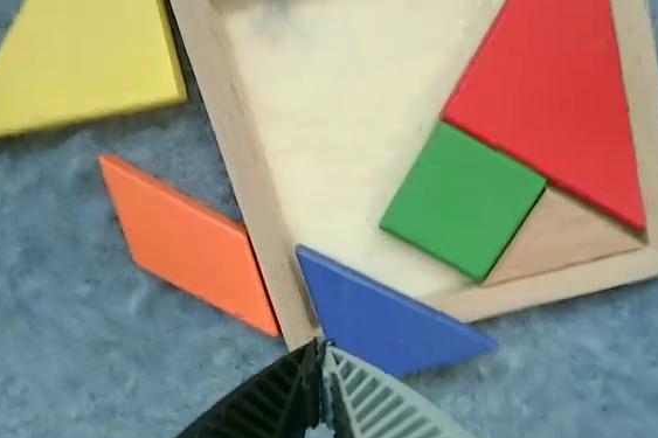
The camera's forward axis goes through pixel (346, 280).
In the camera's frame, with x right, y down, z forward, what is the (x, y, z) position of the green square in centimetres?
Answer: (3.4, -2.3, 15.1)
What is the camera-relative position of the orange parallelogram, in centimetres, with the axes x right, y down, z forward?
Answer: (-4.7, -1.0, 15.8)
